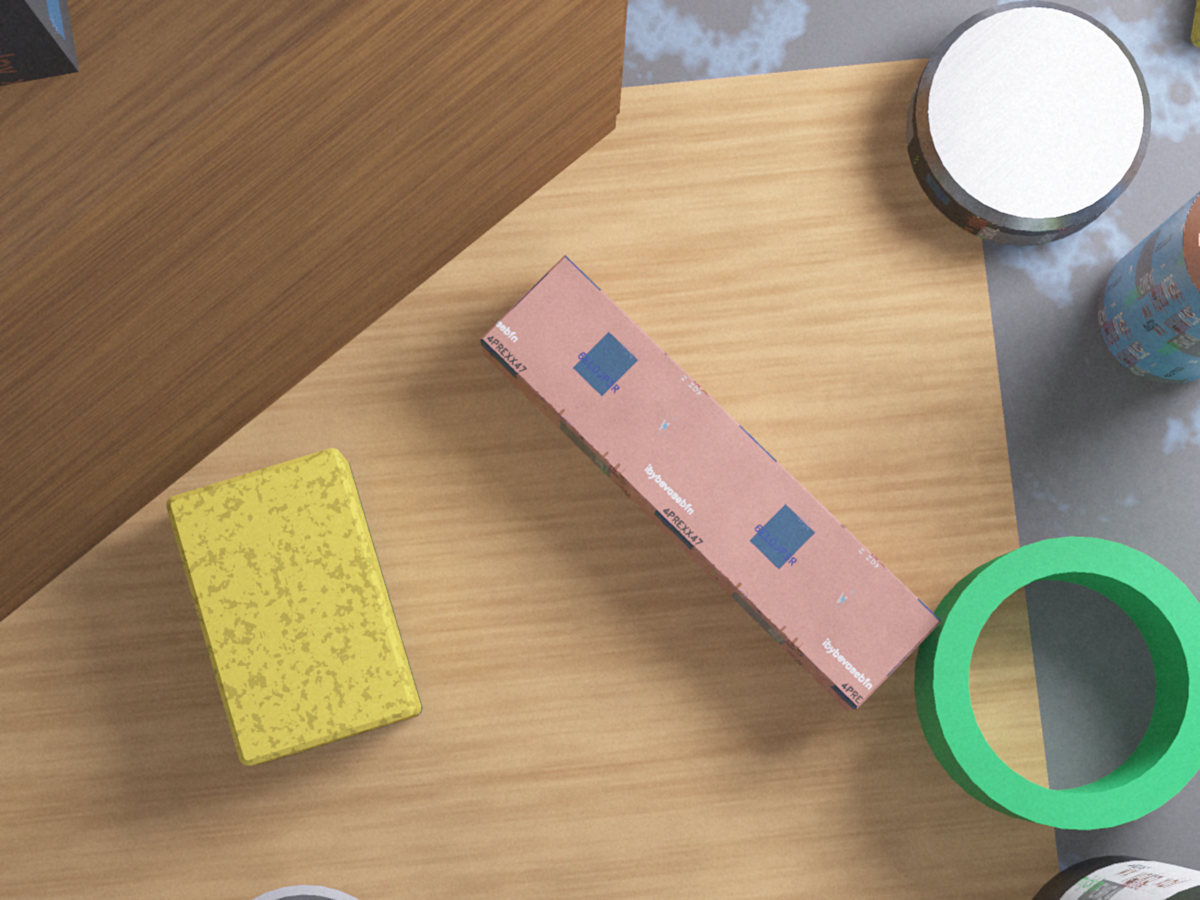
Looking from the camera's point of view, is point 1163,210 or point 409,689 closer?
point 409,689

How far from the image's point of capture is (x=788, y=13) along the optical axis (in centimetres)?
90.5

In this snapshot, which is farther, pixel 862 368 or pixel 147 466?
pixel 862 368

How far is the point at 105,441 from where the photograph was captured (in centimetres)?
75.3

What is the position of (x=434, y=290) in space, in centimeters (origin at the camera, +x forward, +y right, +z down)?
(89.1, -6.1, -5.9)

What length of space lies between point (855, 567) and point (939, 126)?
0.161m

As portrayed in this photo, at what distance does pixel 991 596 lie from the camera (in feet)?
2.730

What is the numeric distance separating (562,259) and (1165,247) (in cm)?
20.8

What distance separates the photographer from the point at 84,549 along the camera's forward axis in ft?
2.856

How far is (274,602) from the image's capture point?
83.8 cm

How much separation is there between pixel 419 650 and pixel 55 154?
355mm

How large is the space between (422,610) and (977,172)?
25.4cm

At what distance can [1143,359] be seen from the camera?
0.862 meters

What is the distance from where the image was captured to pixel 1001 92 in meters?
0.866

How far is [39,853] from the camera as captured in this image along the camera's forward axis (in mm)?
866

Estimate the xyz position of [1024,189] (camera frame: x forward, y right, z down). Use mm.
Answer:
(862, 151, -93)

